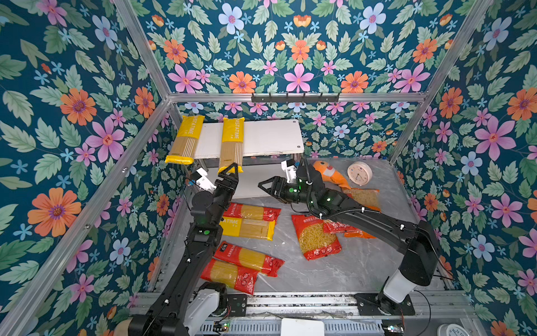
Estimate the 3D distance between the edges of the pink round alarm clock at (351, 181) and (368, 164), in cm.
13.1
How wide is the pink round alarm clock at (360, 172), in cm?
13.4
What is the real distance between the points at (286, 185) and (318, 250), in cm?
35.6
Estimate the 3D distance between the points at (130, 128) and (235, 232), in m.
0.584
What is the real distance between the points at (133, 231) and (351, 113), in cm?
108.8
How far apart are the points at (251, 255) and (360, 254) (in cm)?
46.9
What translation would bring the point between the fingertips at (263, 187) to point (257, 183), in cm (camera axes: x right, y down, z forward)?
-1.8, -1.5, -2.8
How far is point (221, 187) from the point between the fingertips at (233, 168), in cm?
10.3
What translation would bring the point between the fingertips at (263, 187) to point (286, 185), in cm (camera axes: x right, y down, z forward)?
8.1, -0.8, -6.4
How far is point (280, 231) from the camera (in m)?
0.947
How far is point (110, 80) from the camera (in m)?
0.668
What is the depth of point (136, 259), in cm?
79.5
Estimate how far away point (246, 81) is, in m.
0.901
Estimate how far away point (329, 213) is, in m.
0.570
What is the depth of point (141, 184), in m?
0.821
